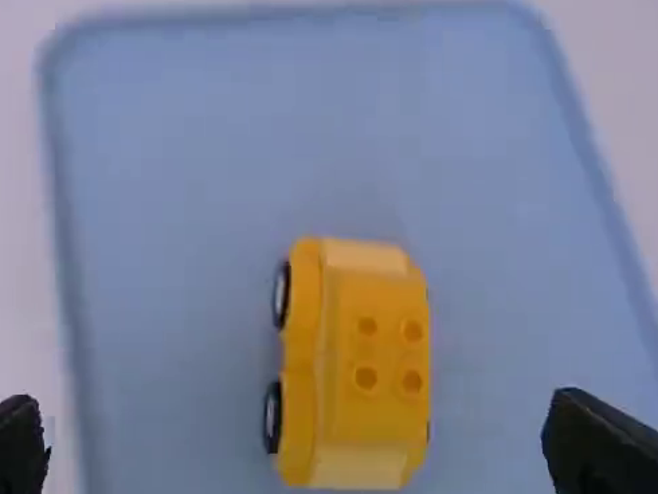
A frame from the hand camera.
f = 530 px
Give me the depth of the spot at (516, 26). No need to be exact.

32 cm.

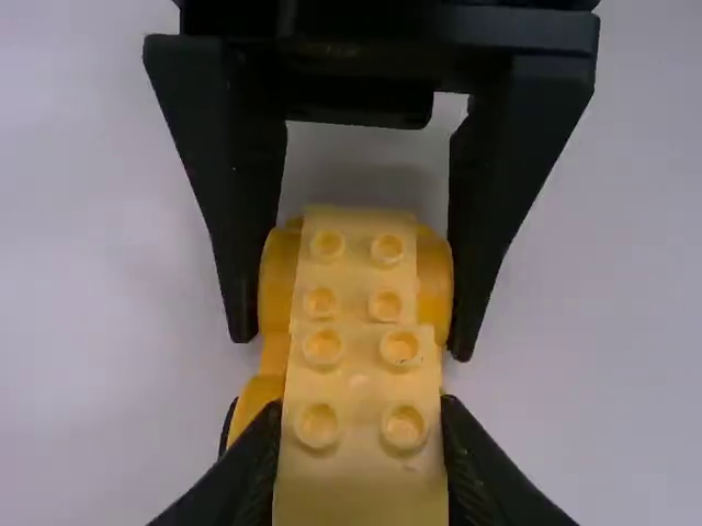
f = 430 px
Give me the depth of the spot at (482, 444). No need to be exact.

7 cm.

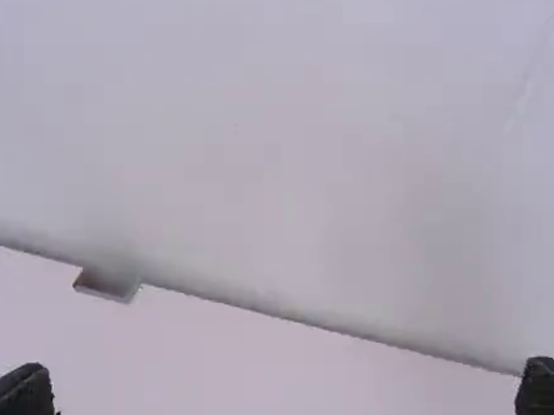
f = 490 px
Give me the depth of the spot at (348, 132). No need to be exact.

40 cm.

